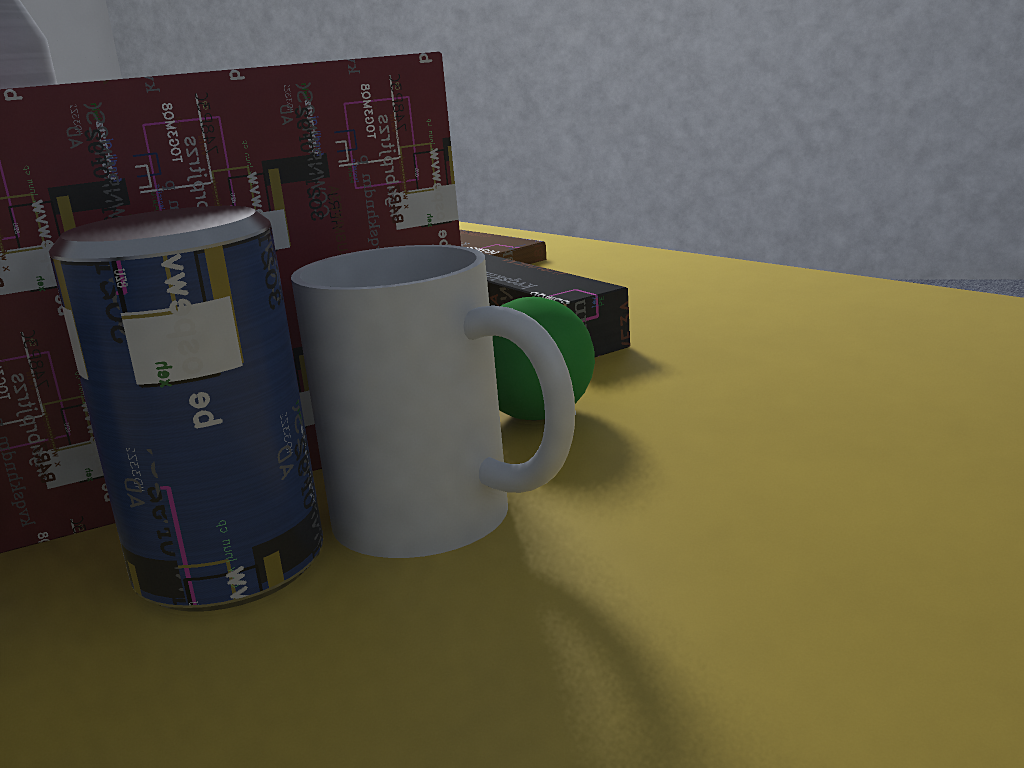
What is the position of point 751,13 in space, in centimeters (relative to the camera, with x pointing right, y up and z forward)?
(87.0, 134.6, 345.8)

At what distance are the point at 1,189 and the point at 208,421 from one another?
12.3 cm

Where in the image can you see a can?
[192, 401]

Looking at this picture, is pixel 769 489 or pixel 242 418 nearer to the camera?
pixel 242 418

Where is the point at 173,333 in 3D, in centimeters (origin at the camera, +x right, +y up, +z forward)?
(-9.8, 1.5, 27.5)

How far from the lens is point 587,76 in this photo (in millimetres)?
3722

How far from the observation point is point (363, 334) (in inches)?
12.02

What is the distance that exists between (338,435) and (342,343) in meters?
0.034

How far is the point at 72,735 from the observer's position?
0.256m

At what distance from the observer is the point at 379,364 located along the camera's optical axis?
0.308 metres

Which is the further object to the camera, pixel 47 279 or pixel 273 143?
pixel 273 143

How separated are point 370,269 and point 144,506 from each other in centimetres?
12.1

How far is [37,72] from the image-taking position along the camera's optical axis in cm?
44.3

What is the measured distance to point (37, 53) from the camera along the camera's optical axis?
444 mm

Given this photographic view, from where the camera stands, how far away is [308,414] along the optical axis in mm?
401

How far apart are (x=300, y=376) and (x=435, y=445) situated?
100 millimetres

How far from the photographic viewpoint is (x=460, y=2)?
3.782 metres

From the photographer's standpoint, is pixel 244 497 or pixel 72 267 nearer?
pixel 72 267
